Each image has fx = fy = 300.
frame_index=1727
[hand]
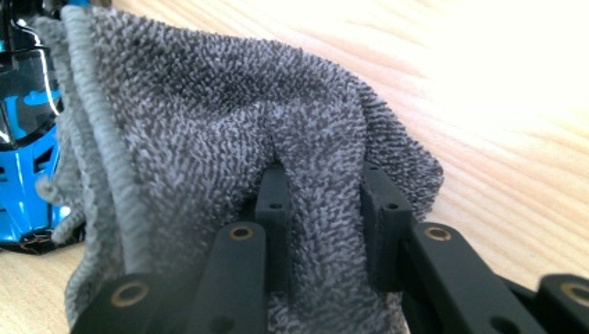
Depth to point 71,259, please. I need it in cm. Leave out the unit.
10.1
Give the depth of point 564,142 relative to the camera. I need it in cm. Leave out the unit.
14.1
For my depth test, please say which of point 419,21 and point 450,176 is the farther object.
point 419,21
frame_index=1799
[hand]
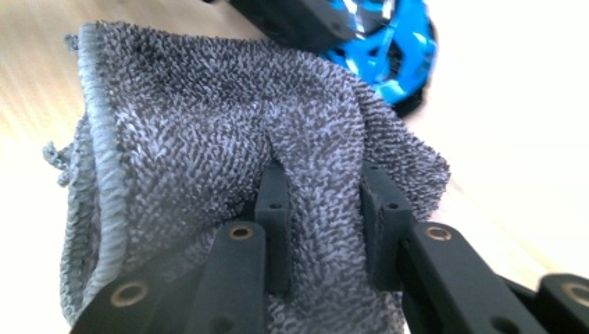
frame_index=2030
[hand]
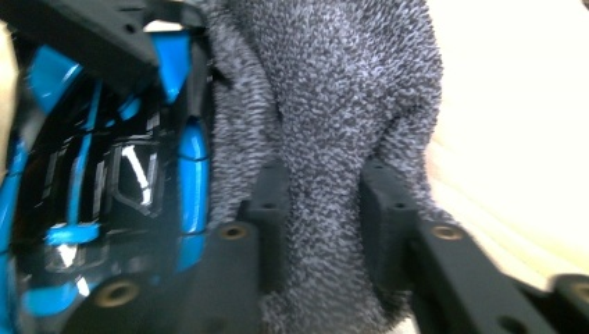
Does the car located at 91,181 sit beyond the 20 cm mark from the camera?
Nope
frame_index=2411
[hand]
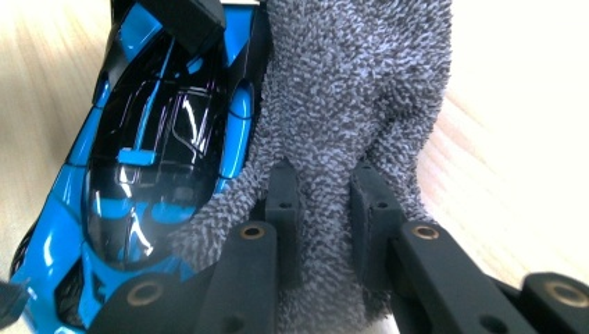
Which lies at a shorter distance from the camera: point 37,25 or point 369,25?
point 369,25
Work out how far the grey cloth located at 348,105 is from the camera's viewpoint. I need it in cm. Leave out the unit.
7.7
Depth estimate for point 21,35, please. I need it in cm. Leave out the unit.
15.9
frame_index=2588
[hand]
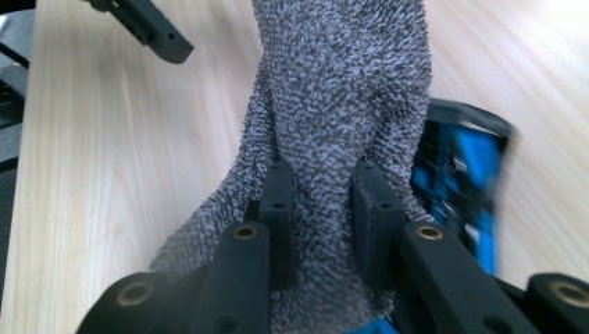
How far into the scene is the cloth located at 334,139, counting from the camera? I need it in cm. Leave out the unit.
7.9
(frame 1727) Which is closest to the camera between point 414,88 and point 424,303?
point 424,303
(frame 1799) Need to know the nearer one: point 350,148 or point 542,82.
point 350,148
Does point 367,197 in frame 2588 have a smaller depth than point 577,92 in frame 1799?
Yep
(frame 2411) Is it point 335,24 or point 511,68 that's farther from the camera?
point 511,68
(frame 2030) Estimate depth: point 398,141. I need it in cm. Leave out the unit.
9.4
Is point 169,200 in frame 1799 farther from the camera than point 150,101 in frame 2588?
Nope
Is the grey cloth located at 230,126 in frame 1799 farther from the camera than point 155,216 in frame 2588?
Nope
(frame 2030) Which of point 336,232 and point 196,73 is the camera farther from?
point 196,73
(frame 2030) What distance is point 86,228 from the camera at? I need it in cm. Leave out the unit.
8.3
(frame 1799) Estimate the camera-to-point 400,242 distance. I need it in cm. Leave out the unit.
6.9
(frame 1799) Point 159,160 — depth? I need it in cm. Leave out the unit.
6.7
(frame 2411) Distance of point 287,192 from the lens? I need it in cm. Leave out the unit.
7.1
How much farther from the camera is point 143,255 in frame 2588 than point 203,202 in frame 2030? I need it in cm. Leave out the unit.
9.1
